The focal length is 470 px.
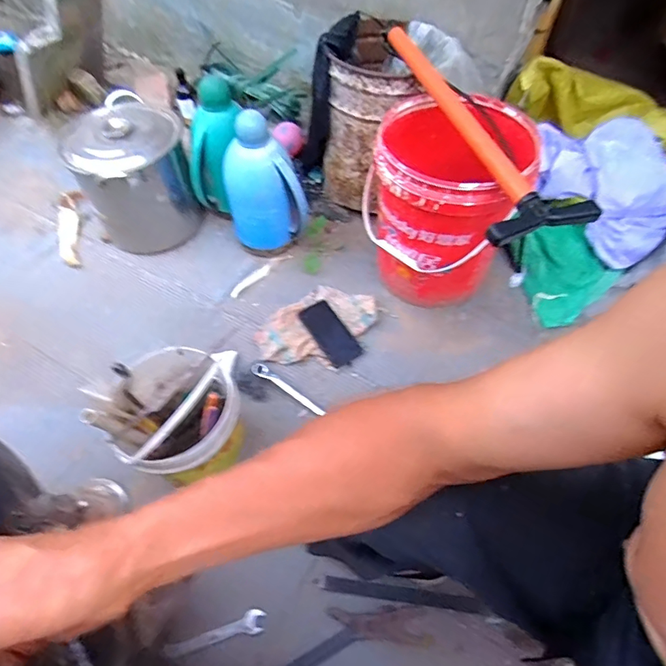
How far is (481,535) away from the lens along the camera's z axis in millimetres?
397

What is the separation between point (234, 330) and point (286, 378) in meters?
0.192

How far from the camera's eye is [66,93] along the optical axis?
1565mm

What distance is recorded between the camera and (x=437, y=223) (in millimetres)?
882

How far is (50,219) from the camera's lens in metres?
1.280

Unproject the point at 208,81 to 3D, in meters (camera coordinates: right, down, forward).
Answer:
(-0.276, -0.558, 1.037)

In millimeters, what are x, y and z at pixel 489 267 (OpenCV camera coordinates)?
(351, -147, 1048)

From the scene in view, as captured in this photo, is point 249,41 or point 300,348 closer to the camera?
point 300,348

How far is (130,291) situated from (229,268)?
24.4cm

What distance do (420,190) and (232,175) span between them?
43.4 centimetres

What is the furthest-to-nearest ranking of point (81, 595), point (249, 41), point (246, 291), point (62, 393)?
point (249, 41)
point (246, 291)
point (62, 393)
point (81, 595)

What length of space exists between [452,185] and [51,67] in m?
1.422

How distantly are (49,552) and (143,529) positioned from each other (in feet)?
0.170

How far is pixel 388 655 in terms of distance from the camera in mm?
733

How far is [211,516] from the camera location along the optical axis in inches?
12.38

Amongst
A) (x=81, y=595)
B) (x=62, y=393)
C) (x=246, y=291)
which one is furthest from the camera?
(x=246, y=291)

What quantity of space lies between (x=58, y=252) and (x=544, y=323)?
123.5cm

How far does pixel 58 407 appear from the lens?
3.149 ft

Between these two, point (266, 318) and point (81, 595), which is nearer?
point (81, 595)

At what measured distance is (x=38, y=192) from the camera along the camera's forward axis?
136.1 centimetres

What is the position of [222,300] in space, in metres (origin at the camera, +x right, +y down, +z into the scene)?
(-0.266, -0.079, 1.123)

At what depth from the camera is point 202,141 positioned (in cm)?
105.8

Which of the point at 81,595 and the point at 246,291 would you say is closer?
the point at 81,595
